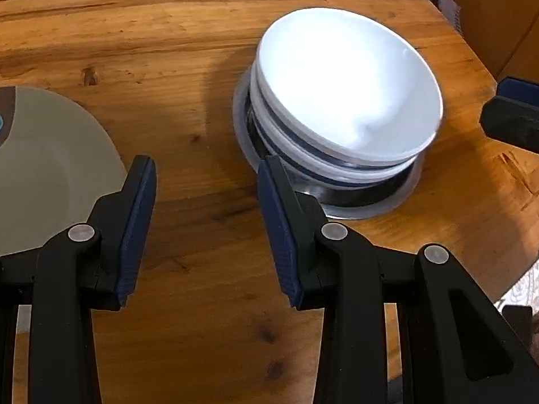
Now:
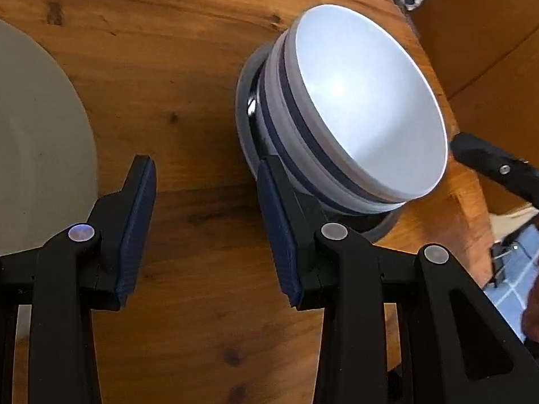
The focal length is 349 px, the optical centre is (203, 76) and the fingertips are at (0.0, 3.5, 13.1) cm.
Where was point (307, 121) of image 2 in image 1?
[284, 121]
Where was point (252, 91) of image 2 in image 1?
[248, 102]
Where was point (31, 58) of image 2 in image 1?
[68, 112]
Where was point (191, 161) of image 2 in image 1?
[214, 170]
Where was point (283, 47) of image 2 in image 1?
[256, 60]
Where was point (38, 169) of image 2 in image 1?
[82, 192]
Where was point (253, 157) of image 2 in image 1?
[255, 159]
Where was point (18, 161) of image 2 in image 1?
[68, 189]
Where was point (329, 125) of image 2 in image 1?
[304, 120]
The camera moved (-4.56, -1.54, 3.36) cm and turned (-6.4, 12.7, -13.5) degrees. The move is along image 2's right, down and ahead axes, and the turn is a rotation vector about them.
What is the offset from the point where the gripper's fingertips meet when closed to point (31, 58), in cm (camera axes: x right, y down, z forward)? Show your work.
Same point in image 1: (68, 112)
Lens distortion: significant, but it mostly cancels in the depth
Corrected for the turn = (68, 112) rotated by (6.4, -12.7, 13.5) degrees = (-31, 29)
Parallax in x = -31 − 31 = -62 px
Pixels from centre = -31 − 203 = -234 px
Depth = (focal length × move right − pixels from centre × move ahead) / parallax = (349 × (-4.56) − (-234) × 3.36) / (-62) = (-1591.44 − (-786.24)) / (-62) = -805.2 / (-62) = 13.0 cm
Right of the camera ≈ -7.0 cm
Down from the camera ≈ -0.8 cm
From the fingertips = (right, down, depth) − fingertips = (-7.0, -0.8, 13.0) − (0.0, 3.5, 13.1) = (-7.0, -4.3, -0.1) cm
Would the fingertips close on that exact spot? no
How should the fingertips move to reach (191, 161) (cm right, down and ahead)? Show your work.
Same point in image 1: (214, 170)
Lens distortion: small
Corrected for the turn = (214, 170) rotated by (6.4, -12.7, 13.5) degrees = (119, 122)
Parallax in x = 119 − 191 = -72 px
Pixels from centre = 119 − 203 = -84 px
Depth = (focal length × move right − pixels from centre × move ahead) / parallax = (349 × (-4.56) − (-84) × 3.36) / (-72) = (-1591.44 − (-282.24)) / (-72) = -1309.2 / (-72) = 18.2 cm
Right of the camera = (x − centre x) × depth / focal length = (191 − 203) × 18.2 / 349 = -0.6 cm
Down from the camera = (y − centre y) × depth / focal length = (161 − 76) × 18.2 / 349 = 4.4 cm
From the fingertips = (right, down, depth) − fingertips = (-0.6, 4.4, 18.2) − (0.0, 3.5, 13.1) = (-0.6, 0.9, 5.1) cm
Would the fingertips close on that exact spot? no
